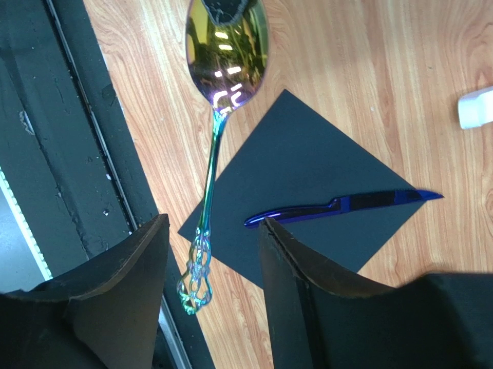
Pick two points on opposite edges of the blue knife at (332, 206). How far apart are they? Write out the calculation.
Real span ≈ 20.5 cm
Edges: (246, 219), (433, 192)
Span in pixels = √((433 - 246)² + (219 - 192)²) = 189 px
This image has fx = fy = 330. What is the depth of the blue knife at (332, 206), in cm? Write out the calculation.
Depth = focal length · real span / span in pixels = 330 · 20.5 / 189 = 35.8 cm
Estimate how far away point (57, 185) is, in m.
0.38
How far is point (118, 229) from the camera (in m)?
0.39
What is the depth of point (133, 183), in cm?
37.7
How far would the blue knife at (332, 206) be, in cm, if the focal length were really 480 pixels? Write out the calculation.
Depth = focal length · real span / span in pixels = 480 · 20.5 / 189 = 52.1 cm
